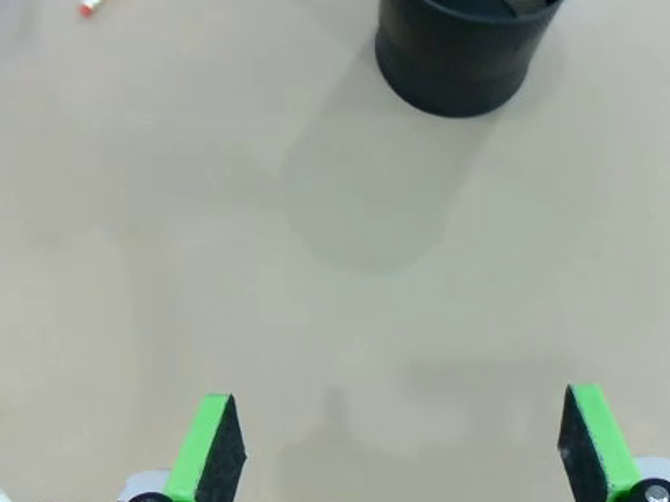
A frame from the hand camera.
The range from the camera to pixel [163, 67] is 0.311 meters.
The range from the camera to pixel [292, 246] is 0.292 meters.
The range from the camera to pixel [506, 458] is 0.270 meters.
